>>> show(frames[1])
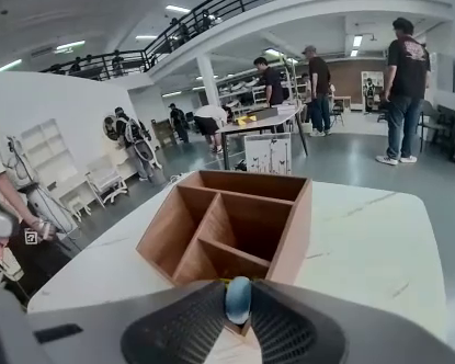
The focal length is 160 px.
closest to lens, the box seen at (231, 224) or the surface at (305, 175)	box seen at (231, 224)
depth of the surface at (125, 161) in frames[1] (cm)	361
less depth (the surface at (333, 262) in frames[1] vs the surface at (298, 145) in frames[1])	surface at (333, 262) in frames[1]
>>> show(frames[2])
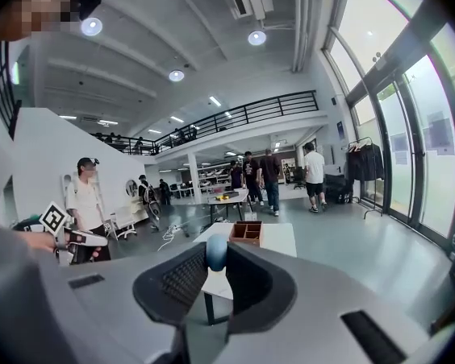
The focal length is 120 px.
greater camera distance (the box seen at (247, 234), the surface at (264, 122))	surface at (264, 122)
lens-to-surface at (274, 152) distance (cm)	681
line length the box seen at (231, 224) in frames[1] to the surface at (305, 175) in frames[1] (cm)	191
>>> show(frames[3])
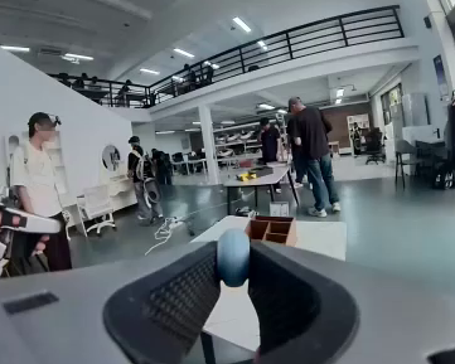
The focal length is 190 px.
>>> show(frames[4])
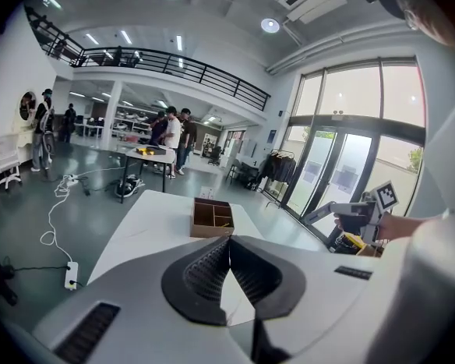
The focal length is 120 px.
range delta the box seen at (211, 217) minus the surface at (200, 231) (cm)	9
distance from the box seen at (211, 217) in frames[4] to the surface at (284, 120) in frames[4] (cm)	392
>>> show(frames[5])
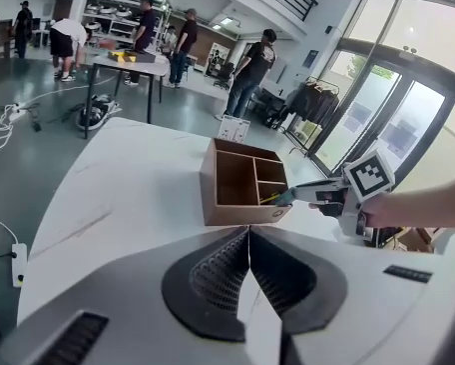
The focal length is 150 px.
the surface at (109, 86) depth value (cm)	189
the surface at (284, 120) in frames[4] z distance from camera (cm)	327
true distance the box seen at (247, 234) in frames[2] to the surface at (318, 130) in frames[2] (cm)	524
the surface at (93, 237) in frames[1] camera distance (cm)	197
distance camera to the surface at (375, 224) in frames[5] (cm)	21
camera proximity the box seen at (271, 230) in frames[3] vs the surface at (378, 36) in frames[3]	box seen at (271, 230) in frames[3]
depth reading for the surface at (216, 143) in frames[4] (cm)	602
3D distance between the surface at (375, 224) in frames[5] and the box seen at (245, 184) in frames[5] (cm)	30
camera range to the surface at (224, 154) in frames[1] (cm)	172
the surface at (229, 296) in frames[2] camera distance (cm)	37
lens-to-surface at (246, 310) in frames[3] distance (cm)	51
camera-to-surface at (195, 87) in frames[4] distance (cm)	298
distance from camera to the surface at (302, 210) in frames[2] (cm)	291
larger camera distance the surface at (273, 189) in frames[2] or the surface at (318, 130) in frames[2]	surface at (318, 130) in frames[2]
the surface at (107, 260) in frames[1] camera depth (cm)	31
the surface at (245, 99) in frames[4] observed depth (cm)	382
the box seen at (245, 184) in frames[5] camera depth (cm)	38
